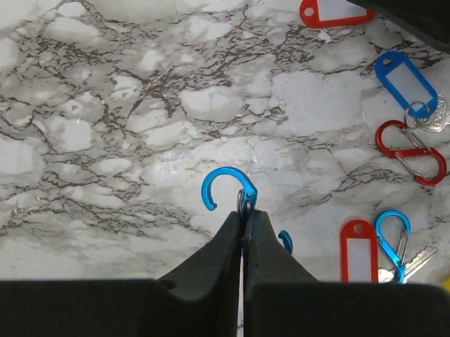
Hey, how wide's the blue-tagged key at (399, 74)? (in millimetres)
22 mm
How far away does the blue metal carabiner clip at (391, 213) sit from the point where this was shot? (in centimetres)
21.6 cm
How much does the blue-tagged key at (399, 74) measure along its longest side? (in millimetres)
48 mm
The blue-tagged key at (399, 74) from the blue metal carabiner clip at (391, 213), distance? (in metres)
0.088 m
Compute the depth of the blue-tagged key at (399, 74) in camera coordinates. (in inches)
8.6 in
